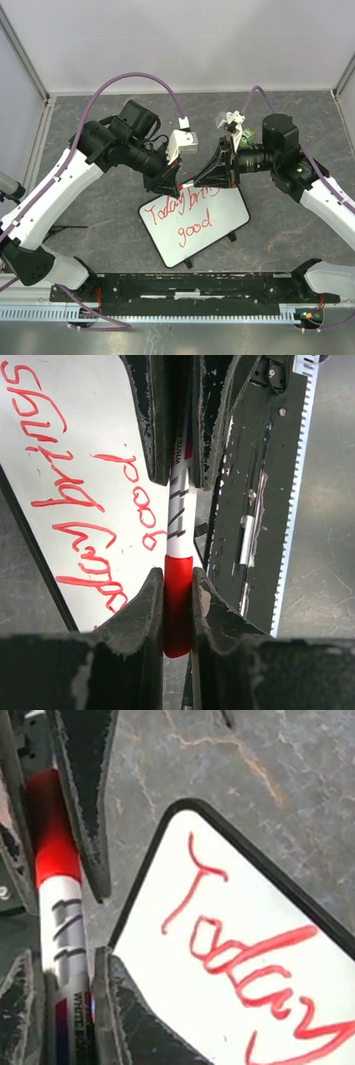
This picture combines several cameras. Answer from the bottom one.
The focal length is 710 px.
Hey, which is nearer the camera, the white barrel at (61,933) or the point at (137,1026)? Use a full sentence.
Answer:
Weighing the white barrel at (61,933) against the point at (137,1026) for camera distance, the nearer is the point at (137,1026).
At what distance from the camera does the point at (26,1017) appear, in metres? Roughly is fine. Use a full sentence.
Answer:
In this image, the depth of the point at (26,1017) is roughly 0.10 metres.
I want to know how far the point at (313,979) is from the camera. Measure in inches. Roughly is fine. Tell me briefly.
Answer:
The depth of the point at (313,979) is 11 inches.
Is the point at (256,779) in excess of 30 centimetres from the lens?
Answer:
yes
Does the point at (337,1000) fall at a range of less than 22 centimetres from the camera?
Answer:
no
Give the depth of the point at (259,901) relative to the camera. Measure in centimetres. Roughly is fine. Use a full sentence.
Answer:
In camera coordinates, the point at (259,901) has a depth of 31 centimetres.
